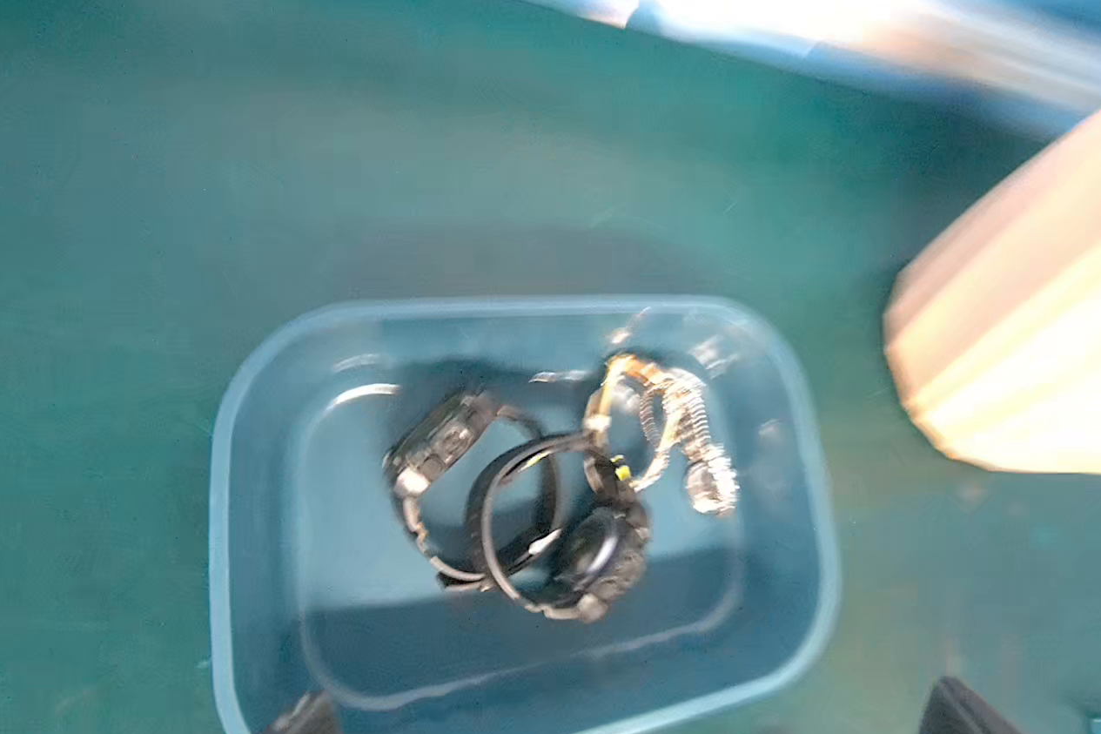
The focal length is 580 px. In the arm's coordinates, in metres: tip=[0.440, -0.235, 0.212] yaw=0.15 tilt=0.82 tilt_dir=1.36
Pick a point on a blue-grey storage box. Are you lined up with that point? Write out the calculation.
Blue-grey storage box: pixel (474, 688)
Where the gripper would land if lowered vertically: (487, 582)
Gap right in the picture ≈ 0.000 m
Gap up in the picture ≈ -0.042 m
Picture right, in the arm's axes = (cos(yaw), sin(yaw)) = (cos(0.15), sin(0.15)) = (0.989, 0.149)
Picture up, in the arm's axes = (-sin(yaw), cos(yaw)) = (-0.149, 0.989)
Move = gap right × picture right + gap up × picture up = 0.000 × (0.989, 0.149) + (-0.042) × (-0.149, 0.989) = (0.006, -0.042) m
Goal = tip + move = (0.440, -0.235) + (0.006, -0.042) = (0.446, -0.277) m
Distance to move = √(0.006² + (-0.042)²) = 0.042 m
Lined up (within 0.02 m)? 0.042 ≥ 0.02, so no
